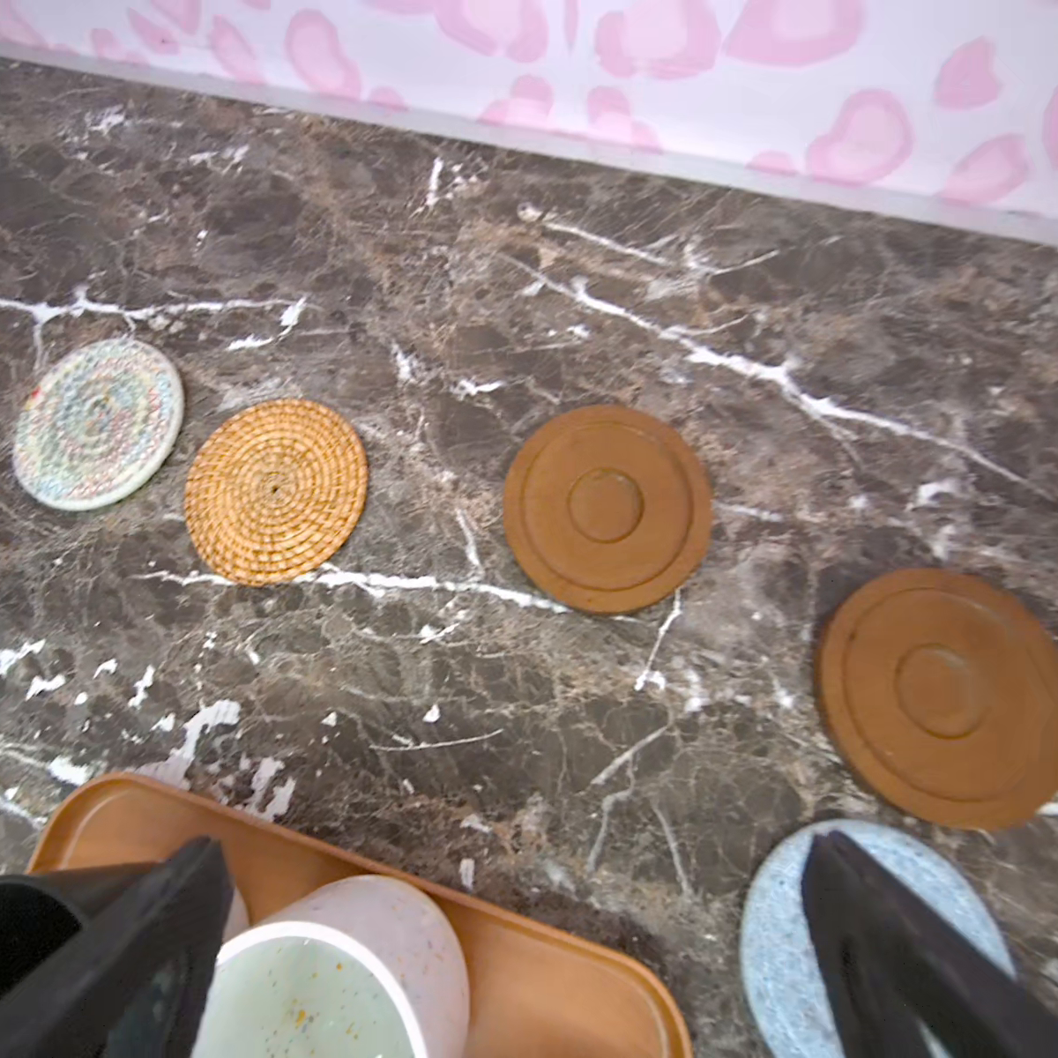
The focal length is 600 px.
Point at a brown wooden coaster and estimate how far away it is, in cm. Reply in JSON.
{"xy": [943, 674], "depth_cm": 27.8}
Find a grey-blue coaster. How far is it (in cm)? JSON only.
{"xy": [778, 957], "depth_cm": 25.0}
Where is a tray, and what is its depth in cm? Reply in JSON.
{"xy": [561, 997], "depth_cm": 25.4}
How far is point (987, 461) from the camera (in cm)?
31.4
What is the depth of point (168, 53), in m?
0.48
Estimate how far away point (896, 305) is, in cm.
34.7
